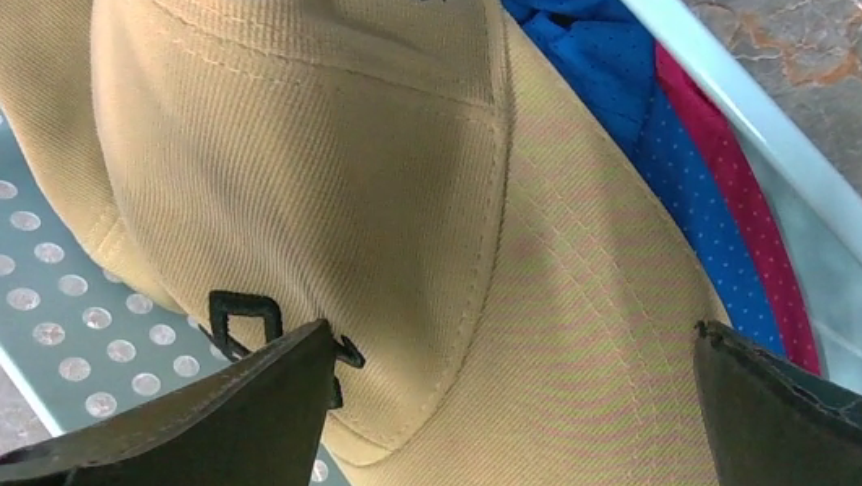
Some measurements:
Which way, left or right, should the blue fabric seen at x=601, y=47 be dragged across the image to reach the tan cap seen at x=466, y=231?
left

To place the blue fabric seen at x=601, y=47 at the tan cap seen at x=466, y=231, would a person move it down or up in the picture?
down

